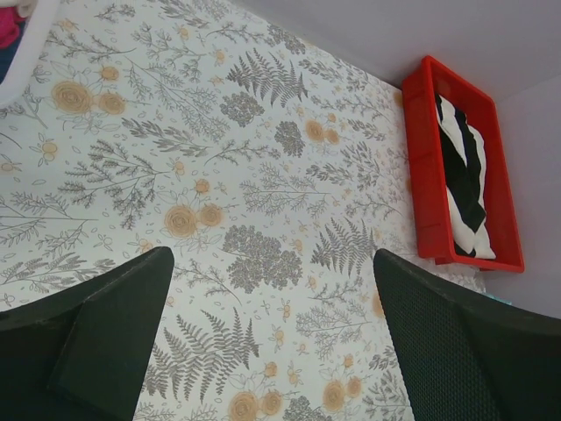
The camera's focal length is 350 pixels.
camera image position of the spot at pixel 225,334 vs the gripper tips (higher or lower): Lower.
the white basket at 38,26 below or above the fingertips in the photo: Above.
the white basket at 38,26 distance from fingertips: 29 cm.
